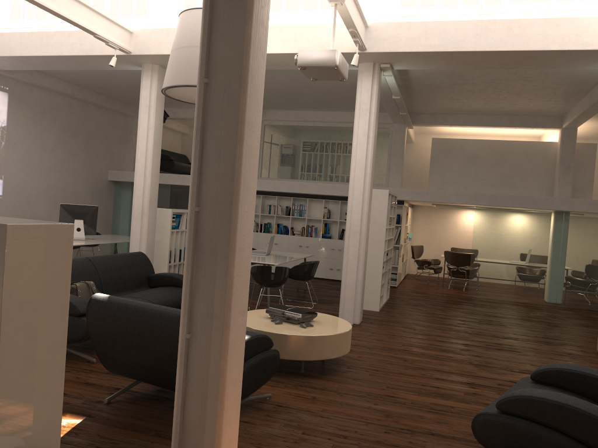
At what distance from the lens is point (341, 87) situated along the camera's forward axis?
1331 cm

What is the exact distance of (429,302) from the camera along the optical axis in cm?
1329

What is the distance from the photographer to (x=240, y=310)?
13.2 ft

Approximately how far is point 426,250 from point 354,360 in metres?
12.8

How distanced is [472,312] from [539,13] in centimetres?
677

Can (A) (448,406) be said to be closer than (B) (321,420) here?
No

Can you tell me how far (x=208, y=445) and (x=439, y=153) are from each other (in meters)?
13.9

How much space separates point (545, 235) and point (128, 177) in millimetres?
13174

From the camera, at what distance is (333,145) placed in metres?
16.7

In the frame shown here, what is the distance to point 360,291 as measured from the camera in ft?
32.6

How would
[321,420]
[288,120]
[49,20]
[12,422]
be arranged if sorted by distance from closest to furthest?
[12,422], [321,420], [49,20], [288,120]

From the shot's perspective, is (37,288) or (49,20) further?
(49,20)

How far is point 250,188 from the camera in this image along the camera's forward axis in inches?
158

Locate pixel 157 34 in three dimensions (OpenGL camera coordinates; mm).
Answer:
(-2799, 3761, -10278)

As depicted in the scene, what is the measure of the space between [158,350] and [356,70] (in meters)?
8.65

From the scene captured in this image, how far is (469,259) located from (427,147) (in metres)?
5.44

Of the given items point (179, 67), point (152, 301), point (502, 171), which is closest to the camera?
point (179, 67)

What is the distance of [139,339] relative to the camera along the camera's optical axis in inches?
188

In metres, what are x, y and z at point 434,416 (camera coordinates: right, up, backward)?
(1.47, -2.08, -5.59)

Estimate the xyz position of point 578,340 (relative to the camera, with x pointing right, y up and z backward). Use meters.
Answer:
(5.43, -2.26, -10.06)

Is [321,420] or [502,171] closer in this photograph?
[321,420]

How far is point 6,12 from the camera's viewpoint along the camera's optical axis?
12.7m

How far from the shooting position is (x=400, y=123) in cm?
1587
